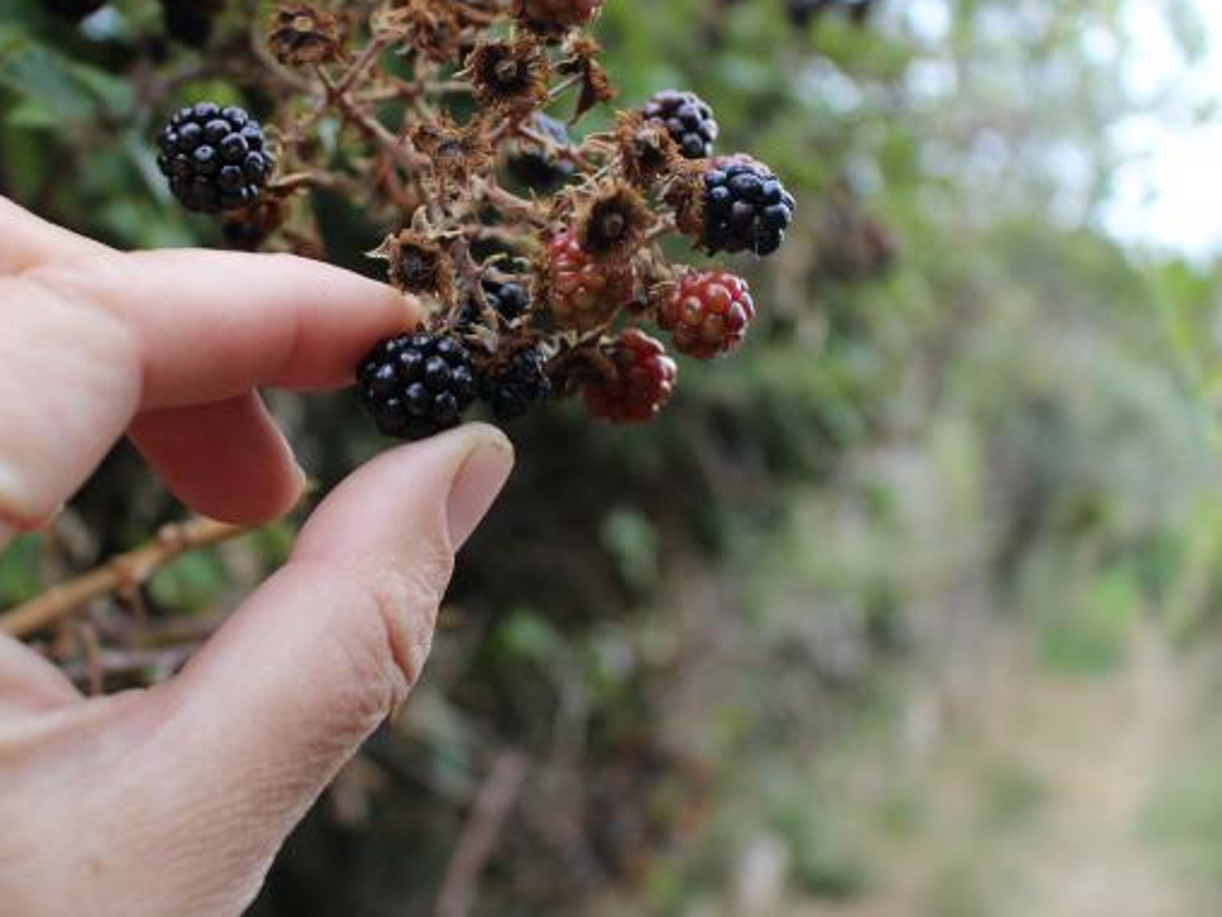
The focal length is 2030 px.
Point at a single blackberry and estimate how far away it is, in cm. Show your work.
Pixel: (215, 157)
Endpoints: (169, 123), (260, 196)
Span in the image = sqrt((260 - 169)^2 + (196 - 123)^2) = 117 px
Real span ≈ 1.7 cm
Depth = focal length * real span / span in the image = 2030 * 1.7 / 117 = 29.5 cm
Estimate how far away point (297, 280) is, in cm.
28.9
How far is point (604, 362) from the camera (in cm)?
29.6
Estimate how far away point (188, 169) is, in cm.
29.5
